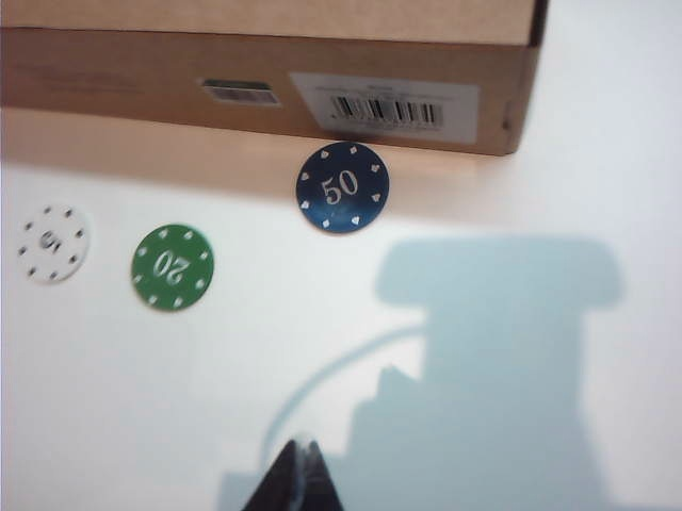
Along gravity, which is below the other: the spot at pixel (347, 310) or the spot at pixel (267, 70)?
spot at pixel (347, 310)
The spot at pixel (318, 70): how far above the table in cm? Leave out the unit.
5.2
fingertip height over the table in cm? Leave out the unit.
9.0
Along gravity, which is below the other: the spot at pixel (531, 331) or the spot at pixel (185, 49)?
spot at pixel (531, 331)
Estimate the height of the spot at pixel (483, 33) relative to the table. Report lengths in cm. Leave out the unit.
6.8
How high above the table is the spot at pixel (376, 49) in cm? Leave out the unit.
6.4
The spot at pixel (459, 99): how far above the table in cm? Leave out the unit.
4.1
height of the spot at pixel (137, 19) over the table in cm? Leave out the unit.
6.7
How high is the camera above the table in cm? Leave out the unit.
18.5
